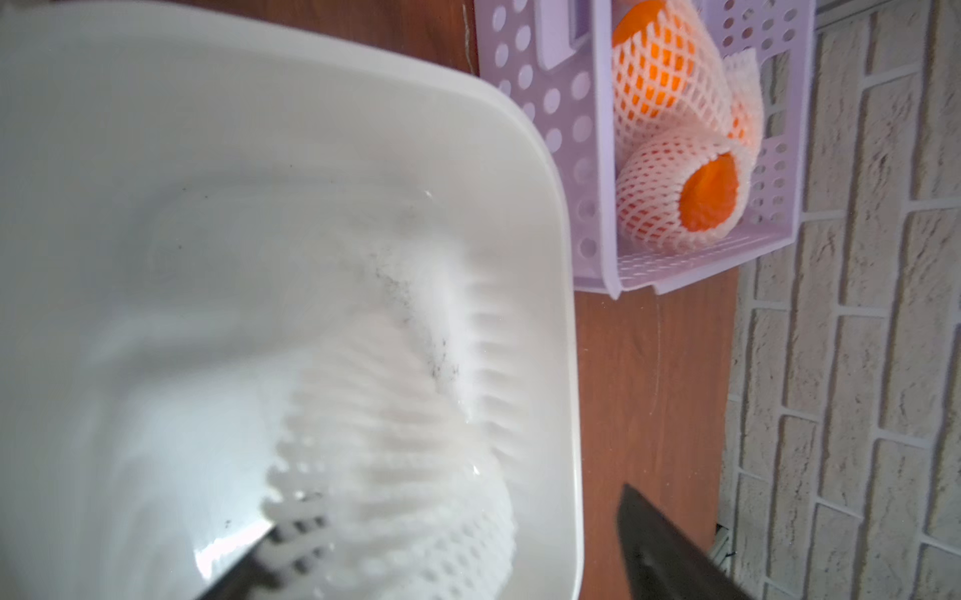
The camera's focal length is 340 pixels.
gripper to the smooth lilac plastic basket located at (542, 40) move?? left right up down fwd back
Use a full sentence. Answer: The three-part move needed to put the fingertips on the smooth lilac plastic basket is 29 millimetres to the right, 118 millimetres up and 110 millimetres forward.
